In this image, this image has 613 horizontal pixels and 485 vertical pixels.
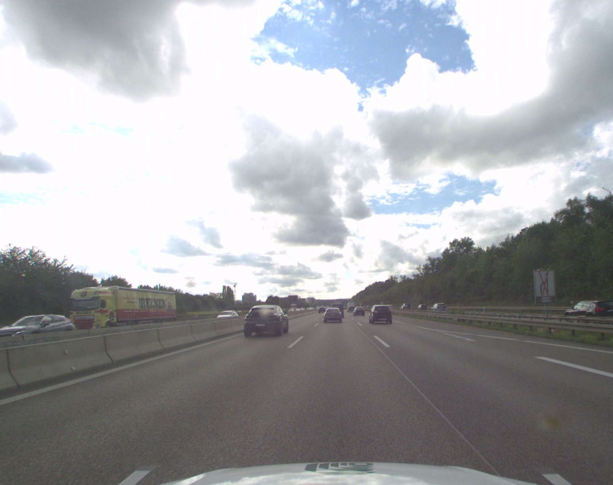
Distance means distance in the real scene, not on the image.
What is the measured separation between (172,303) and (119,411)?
1791 inches

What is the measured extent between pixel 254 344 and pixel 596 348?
1244cm

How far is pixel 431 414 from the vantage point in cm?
532

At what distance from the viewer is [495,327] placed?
24338 millimetres

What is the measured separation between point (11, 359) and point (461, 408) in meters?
8.70

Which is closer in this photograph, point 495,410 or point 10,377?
point 495,410

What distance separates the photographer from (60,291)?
76270 millimetres

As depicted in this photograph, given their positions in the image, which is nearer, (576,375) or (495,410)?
(495,410)

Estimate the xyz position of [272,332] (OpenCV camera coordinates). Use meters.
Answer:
(-1.64, 4.35, 20.06)

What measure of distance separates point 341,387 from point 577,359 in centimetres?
721

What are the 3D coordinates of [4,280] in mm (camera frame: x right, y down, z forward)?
(-46115, 6157, 67112)

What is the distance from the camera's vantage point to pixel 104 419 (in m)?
5.64

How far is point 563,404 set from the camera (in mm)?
5729

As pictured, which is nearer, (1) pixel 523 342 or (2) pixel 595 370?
(2) pixel 595 370

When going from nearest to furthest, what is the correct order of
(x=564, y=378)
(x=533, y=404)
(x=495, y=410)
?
(x=495, y=410) → (x=533, y=404) → (x=564, y=378)

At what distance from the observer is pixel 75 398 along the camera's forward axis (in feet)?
23.2

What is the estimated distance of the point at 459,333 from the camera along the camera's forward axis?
69.6ft

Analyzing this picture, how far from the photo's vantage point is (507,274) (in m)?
68.3

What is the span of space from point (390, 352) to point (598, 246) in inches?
1578

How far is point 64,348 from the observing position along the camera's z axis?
1026 centimetres

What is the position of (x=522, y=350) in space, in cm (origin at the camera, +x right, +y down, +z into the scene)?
(702, 344, 1278)

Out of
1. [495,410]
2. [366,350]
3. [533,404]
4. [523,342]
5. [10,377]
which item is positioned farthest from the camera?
[523,342]

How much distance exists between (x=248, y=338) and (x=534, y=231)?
61.8 metres
